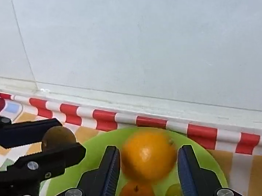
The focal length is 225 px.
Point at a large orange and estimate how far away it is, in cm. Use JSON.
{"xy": [149, 158], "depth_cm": 11.0}
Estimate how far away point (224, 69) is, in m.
0.265
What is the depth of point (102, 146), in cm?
30.6
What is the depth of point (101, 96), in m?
0.346
